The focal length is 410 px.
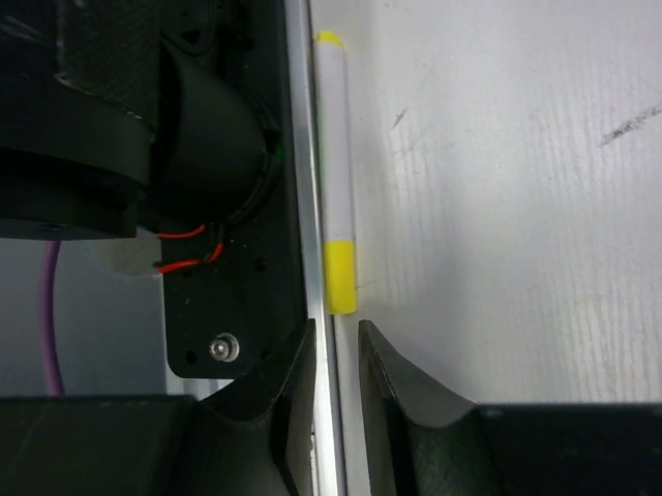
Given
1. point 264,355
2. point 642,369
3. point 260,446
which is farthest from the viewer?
point 264,355

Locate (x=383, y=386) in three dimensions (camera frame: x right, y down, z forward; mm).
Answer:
(10, 30, 91)

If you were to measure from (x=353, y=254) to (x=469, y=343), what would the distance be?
59 millimetres

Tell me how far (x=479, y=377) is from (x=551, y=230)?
0.062 meters

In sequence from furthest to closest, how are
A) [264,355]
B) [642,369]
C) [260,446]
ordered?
[264,355] → [642,369] → [260,446]

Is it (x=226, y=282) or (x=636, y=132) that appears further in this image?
(x=226, y=282)

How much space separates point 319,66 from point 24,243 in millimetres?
209

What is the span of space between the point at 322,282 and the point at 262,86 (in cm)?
9.0

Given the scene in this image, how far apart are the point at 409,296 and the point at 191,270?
0.324 ft

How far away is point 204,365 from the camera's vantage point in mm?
183

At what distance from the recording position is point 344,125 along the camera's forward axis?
0.178 metres

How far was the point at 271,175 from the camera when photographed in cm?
16.8

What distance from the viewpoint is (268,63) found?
6.97 inches

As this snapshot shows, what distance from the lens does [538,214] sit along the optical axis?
0.151m

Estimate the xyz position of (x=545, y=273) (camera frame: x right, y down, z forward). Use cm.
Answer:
(7.6, 0.7, 14.9)

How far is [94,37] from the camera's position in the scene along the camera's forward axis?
0.244 ft

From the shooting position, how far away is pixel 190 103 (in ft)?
0.419

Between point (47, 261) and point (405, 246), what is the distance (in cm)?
19.8

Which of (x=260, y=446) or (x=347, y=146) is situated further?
(x=347, y=146)

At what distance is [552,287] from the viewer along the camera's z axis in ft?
0.486

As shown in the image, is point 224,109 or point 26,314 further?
point 26,314

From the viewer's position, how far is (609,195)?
143 millimetres

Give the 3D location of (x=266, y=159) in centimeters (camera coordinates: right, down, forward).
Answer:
(-3.0, -3.9, 16.7)
